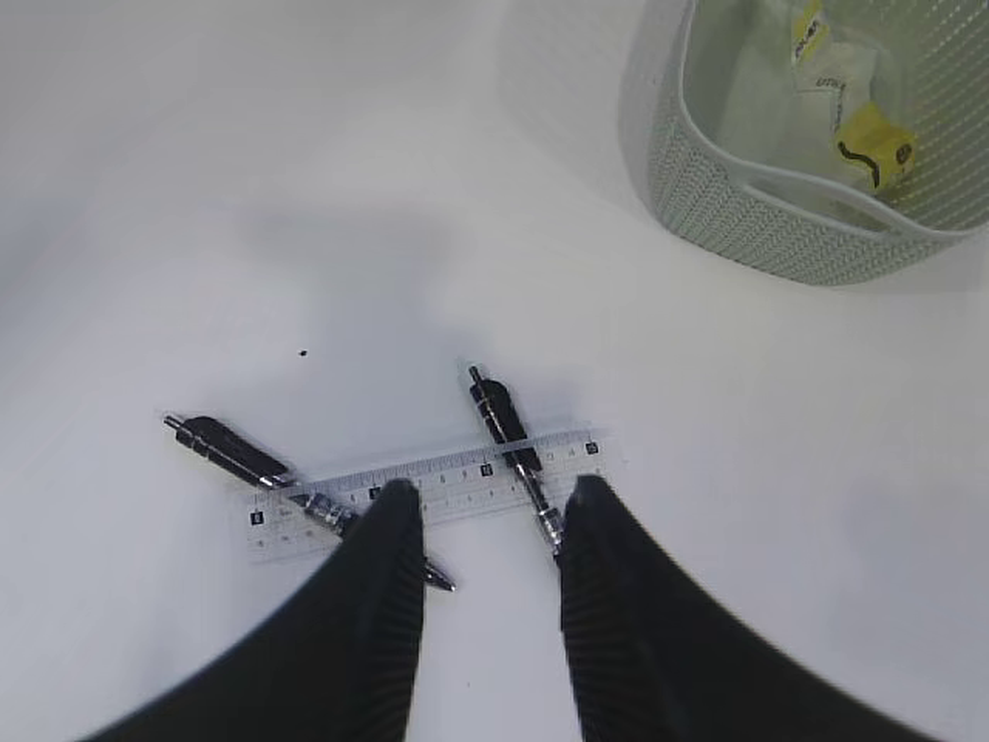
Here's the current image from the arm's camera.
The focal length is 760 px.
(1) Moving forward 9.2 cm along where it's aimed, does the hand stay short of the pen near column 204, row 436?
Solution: yep
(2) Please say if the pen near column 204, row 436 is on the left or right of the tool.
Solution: left
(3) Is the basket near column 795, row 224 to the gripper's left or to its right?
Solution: right
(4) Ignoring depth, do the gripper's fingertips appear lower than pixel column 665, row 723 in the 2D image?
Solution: nope
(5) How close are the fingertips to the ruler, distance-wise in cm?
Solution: 21.8 cm
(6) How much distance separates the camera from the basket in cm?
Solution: 33.1 cm
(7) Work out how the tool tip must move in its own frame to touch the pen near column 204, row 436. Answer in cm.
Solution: 12.2 cm left; 10.3 cm down; 19.0 cm forward
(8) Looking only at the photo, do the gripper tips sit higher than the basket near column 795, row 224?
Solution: nope
